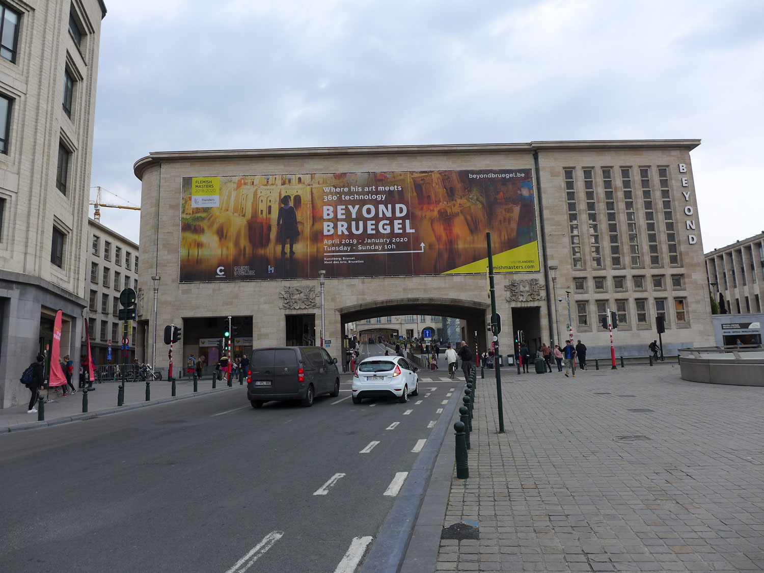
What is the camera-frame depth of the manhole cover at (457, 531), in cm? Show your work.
Opposite edges: (441, 531), (479, 531)
Real span parallel to the image plane ≈ 33.6 cm
Apparent span = 479 - 441 = 38 px
Focal length ≈ 530 px
Depth = focal length · real span / apparent span = 530 · 33.6 / 38 = 468.6 cm
